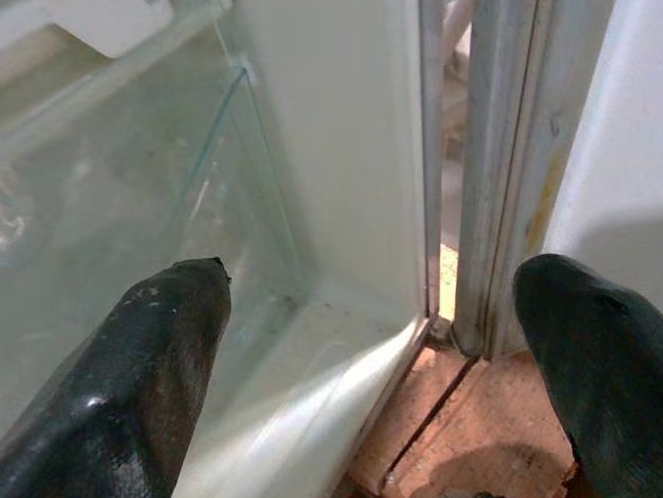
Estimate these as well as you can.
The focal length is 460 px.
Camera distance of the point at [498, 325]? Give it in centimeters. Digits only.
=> 29.9
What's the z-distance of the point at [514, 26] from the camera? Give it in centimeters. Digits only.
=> 15.4
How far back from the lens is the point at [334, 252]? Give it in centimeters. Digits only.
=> 32.4
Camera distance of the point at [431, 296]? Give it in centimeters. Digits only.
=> 30.7
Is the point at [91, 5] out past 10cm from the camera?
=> Yes
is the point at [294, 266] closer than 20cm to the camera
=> No
